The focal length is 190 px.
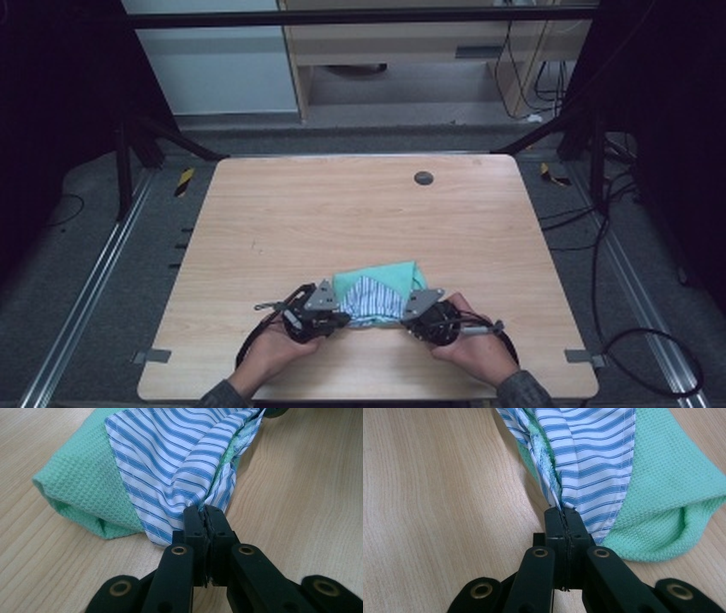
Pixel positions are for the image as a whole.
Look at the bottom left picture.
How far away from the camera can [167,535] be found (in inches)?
3.82

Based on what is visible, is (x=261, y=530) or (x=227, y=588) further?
(x=261, y=530)

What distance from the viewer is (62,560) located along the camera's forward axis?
117 mm

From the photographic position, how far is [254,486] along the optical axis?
13.9 centimetres

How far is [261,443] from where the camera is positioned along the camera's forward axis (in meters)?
0.157

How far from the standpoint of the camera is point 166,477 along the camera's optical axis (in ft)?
0.403

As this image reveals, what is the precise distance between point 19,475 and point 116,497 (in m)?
0.093

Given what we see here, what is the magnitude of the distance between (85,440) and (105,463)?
0.058 ft

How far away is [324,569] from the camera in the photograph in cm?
11.4

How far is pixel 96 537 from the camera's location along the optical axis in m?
0.123

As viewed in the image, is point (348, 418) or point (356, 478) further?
point (348, 418)

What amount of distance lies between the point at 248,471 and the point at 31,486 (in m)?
0.167

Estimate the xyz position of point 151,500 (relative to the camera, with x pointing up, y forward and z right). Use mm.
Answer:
(5, 103, -16)

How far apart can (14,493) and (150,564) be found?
117mm

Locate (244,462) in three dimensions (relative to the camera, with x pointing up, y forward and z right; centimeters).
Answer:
(3.9, 14.8, 5.1)

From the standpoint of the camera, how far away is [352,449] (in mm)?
154

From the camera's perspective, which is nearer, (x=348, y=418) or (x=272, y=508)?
(x=272, y=508)

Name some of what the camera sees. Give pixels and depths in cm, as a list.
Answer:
- striped cloth [171, 455]: 13.3 cm
- green cloth [81, 481]: 10.4 cm
